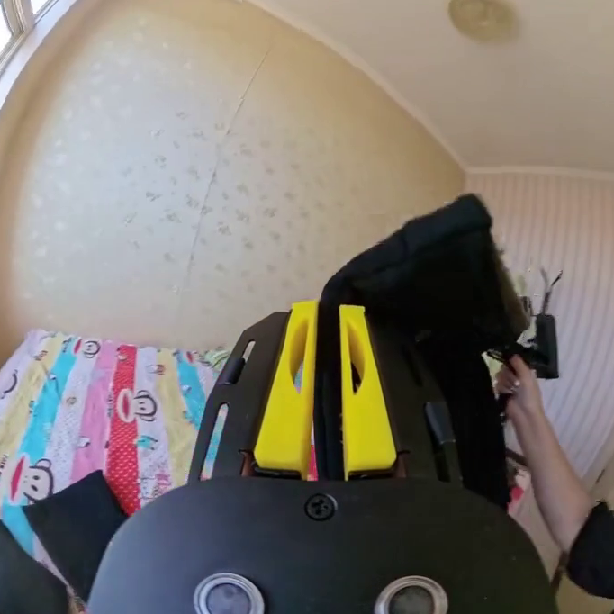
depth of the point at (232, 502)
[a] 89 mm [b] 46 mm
[b] 46 mm

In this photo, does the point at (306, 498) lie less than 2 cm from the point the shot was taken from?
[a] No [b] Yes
[a] No

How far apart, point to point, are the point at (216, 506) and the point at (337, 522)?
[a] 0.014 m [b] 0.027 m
[b] 0.027 m

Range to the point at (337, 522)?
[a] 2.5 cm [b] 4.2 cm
[b] 4.2 cm

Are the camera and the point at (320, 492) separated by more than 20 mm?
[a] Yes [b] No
[a] Yes

